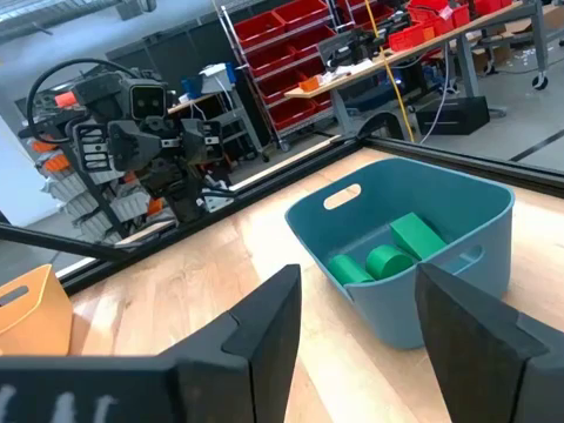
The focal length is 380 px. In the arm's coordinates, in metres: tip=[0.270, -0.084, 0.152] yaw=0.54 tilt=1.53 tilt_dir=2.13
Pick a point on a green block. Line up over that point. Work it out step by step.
Green block: pixel (416, 239)
Going straight down, the gripper lands: below the picture
Gap right in the picture ≈ 0.039 m
Gap up in the picture ≈ 0.240 m
Picture right, in the arm's axes = (cos(yaw), sin(yaw)) = (cos(0.54), sin(0.54)) = (0.858, 0.514)
Picture up, in the arm's axes = (-sin(yaw), cos(yaw)) = (-0.514, 0.858)
Move = gap right × picture right + gap up × picture up = 0.039 × (0.858, 0.514) + 0.240 × (-0.514, 0.858) = (-0.090, 0.226) m
Target = tip + move = (0.270, -0.084) + (-0.090, 0.226) = (0.180, 0.142) m
Length of the move = √((-0.090)² + 0.226²) = 0.243 m
Lined up before moving (within 0.02 m)? 0.243 ≥ 0.02, so no
